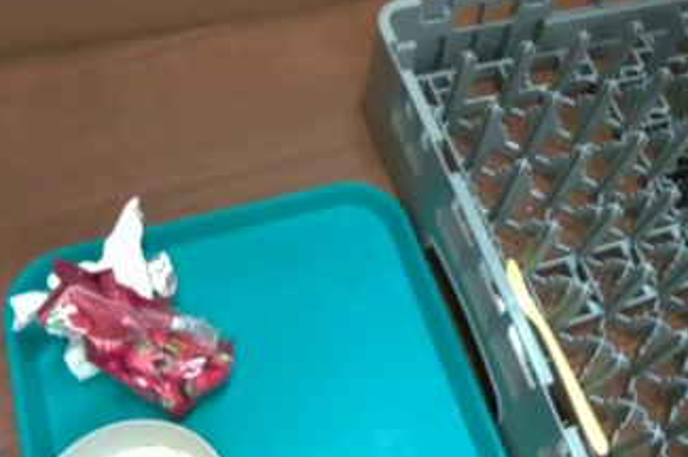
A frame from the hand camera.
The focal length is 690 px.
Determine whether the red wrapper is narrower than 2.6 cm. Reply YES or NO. NO
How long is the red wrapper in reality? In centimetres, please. approximately 11.6 cm
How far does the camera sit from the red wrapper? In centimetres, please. approximately 44.5 cm
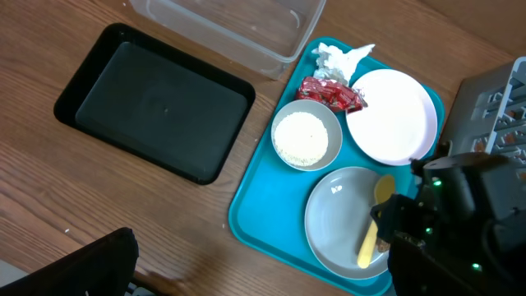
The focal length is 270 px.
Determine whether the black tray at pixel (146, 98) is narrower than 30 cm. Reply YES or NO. YES
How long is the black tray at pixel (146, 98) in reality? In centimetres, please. approximately 27.3 cm
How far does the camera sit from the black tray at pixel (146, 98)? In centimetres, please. approximately 45.7 cm
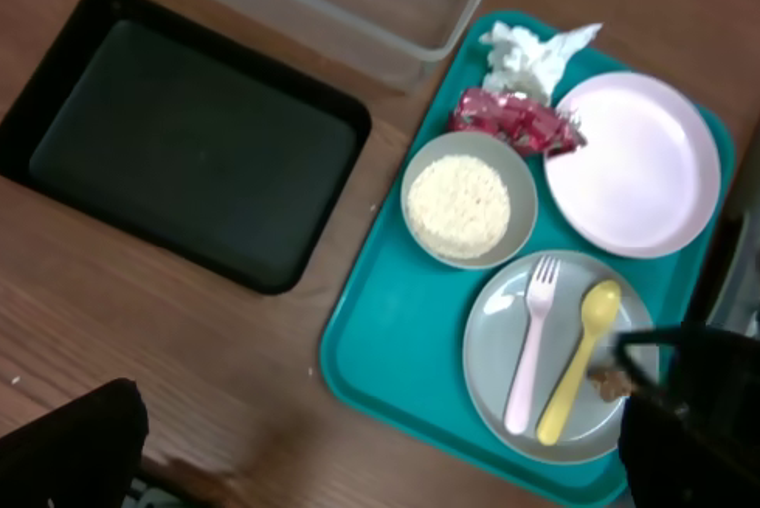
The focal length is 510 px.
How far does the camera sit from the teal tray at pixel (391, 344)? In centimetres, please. approximately 44.9 cm
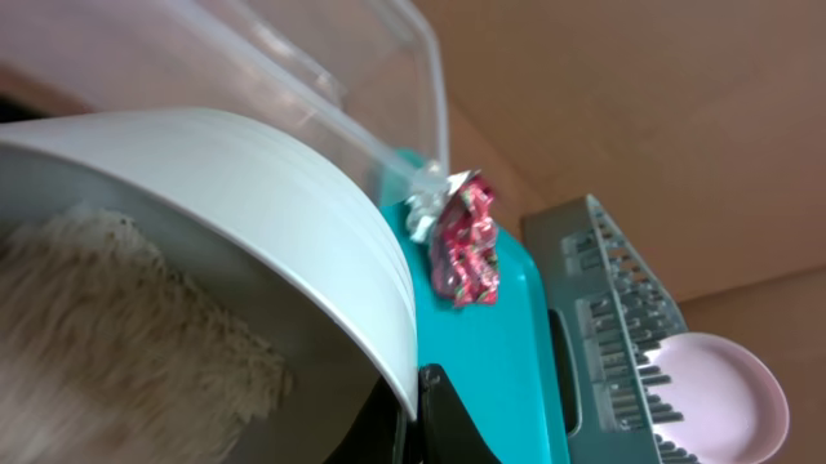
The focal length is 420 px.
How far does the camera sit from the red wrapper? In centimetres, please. approximately 36.5 cm
